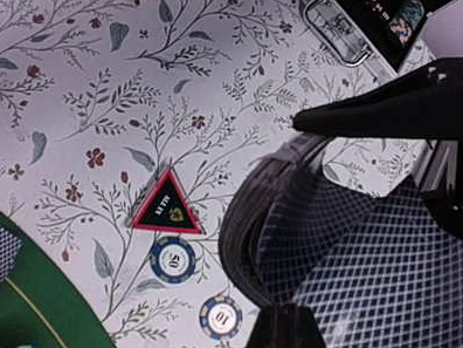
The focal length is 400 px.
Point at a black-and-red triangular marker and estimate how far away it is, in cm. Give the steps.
Position in the image: (167, 207)
Edge pixels: (166, 231), (172, 170)
Size in pixels = sqrt((172 - 166)^2 + (231 - 170)^2) = 61 px
Physical size: about 5.3 cm
Distance = focal length * physical size / size in pixels = 400 * 5.3 / 61 = 34.8 cm
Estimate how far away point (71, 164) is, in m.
0.289
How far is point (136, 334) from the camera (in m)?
0.269
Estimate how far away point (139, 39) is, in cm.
36.1
